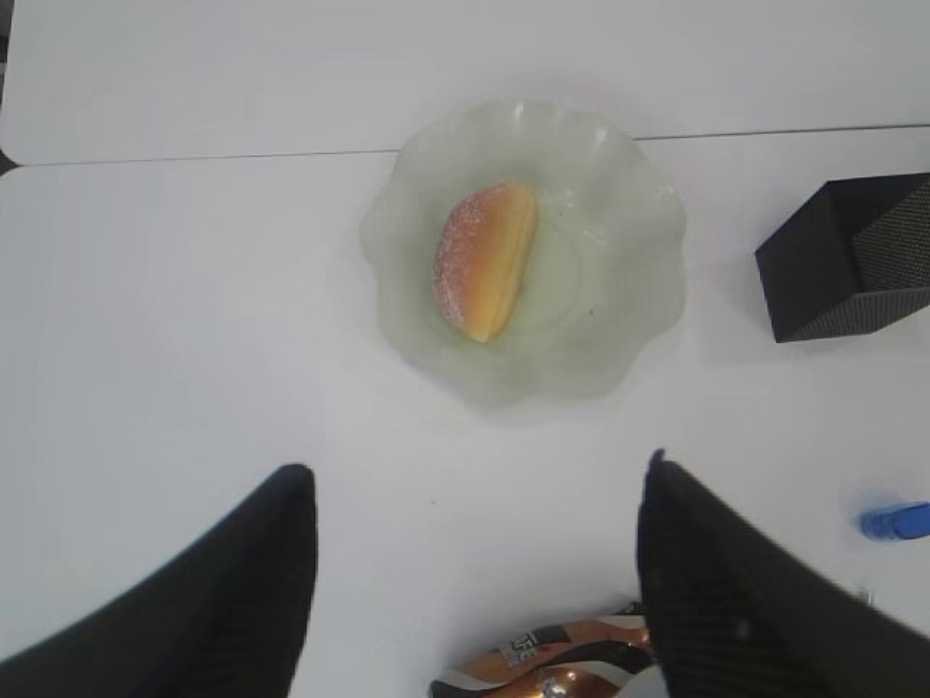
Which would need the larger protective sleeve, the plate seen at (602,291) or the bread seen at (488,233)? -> The plate.
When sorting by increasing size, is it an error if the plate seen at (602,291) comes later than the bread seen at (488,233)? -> No.
